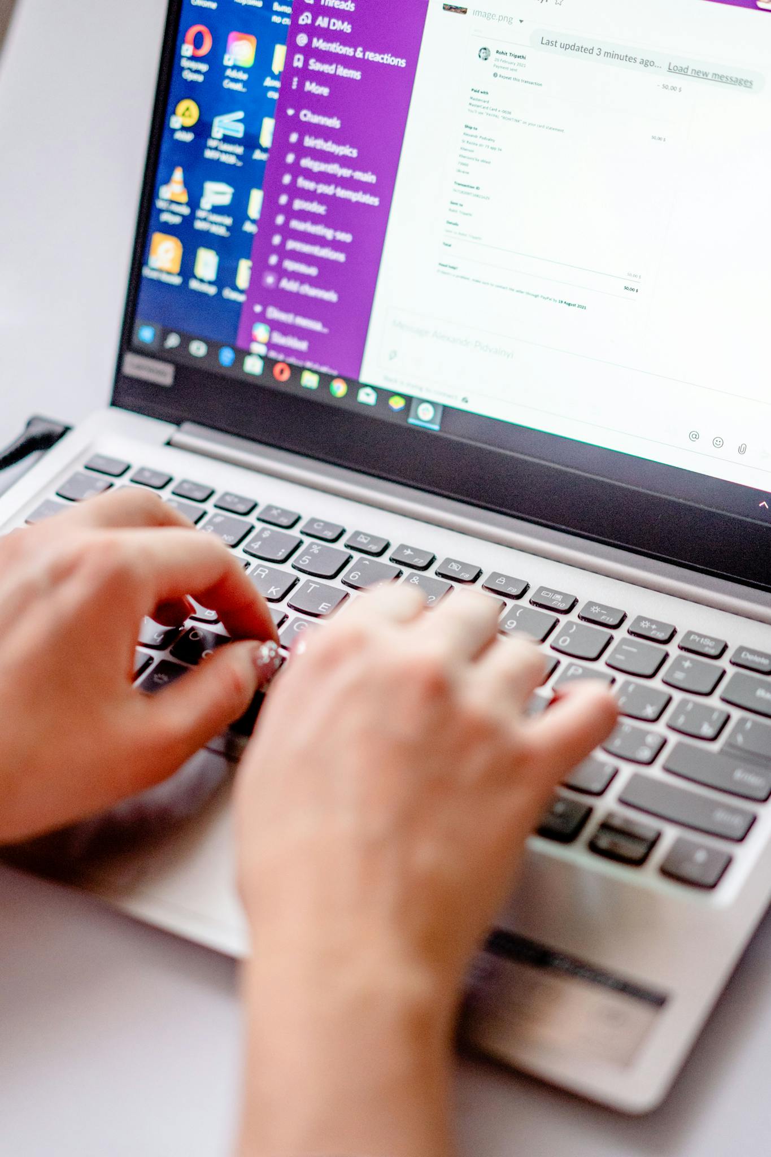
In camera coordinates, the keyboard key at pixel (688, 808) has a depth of 46 centimeters.
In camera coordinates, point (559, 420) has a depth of 55 centimeters.
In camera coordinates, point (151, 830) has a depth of 46 centimeters.
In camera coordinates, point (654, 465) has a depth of 54 centimeters.
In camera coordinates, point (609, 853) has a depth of 44 centimeters.
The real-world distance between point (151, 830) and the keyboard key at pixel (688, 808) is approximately 15 centimeters.
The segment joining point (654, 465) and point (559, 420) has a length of 4 centimeters.
